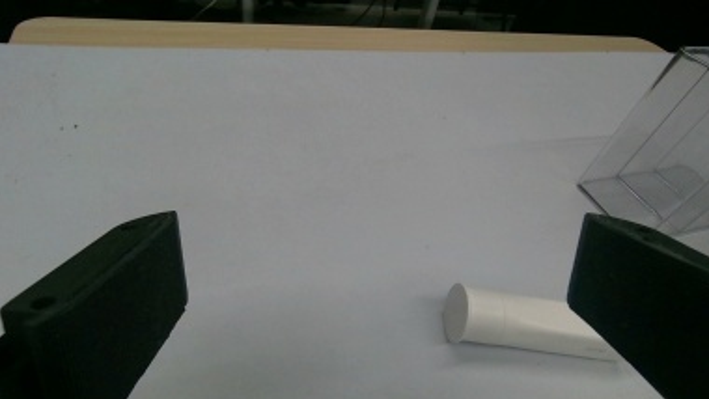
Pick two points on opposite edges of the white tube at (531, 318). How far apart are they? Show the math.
Physical size ≈ 2.4 cm
Edge pixels: (528, 349), (534, 299)
Size in pixels = √((534 − 528)² + (349 − 299)²) = 50 px
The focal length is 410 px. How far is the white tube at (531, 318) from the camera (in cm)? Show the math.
Distance from the camera = focal length × physical size ÷ size in pixels = 410 × 2.4 ÷ 50 = 19.7 cm
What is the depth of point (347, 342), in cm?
18.6
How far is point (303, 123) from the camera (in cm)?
29.2
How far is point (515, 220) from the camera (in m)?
0.261
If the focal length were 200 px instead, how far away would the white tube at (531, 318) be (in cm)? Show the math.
Distance from the camera = focal length × physical size ÷ size in pixels = 200 × 2.4 ÷ 50 = 9.6 cm
